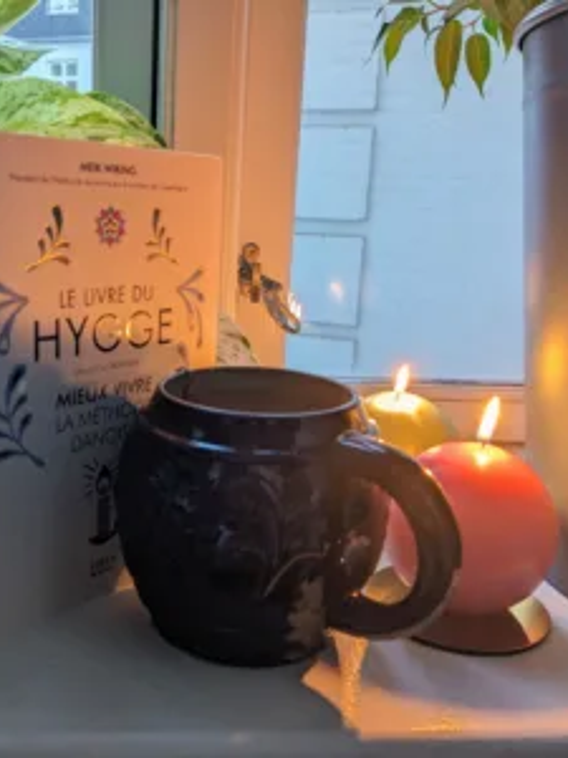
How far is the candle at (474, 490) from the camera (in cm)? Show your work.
Endpoints: (428, 449), (514, 605)
Actual span ≈ 7.7 cm
Span in pixels = √((514 − 428)² + (605 − 449)²) = 178 px
Focal length ≈ 790 px
Depth = focal length × actual span ÷ span in pixels = 790 × 7.7 ÷ 178 = 34.2 cm
